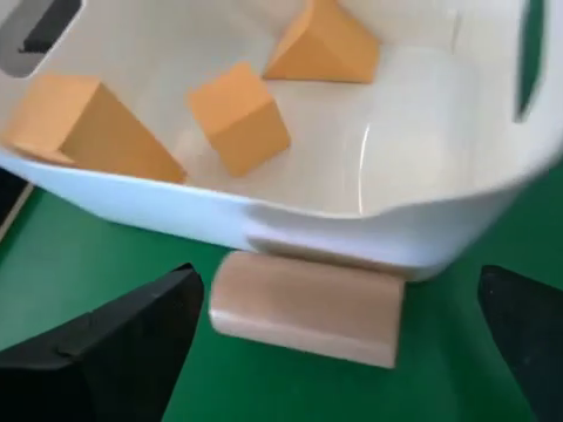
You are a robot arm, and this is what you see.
Input: Is the point at (357,84) or is the point at (85,92) the farther one from the camera?
Output: the point at (357,84)
Input: In terms of distance from the camera, does the point at (557,371) exceed the point at (392,324)? Return a boolean.
Output: false
Input: What's the camera depth reading for the point at (167,65), in centimeters? Round it.
Output: 20 cm
Input: Work out how far the point at (12,257) is from the camera's viewpoint. Report lengths in centimeters. Round it.
Output: 18 cm
Input: Need depth of the point at (469,318) from the camera. Report lengths in centimeters. Round it.
Output: 12 cm
Input: How far from the point at (469,318) is the point at (12,257), in centimeters? Round it.
Output: 19 cm
Input: how far is the point at (357,84) from the point at (392,324) in real life
Report lengths in centimeters. Round it.
Output: 12 cm
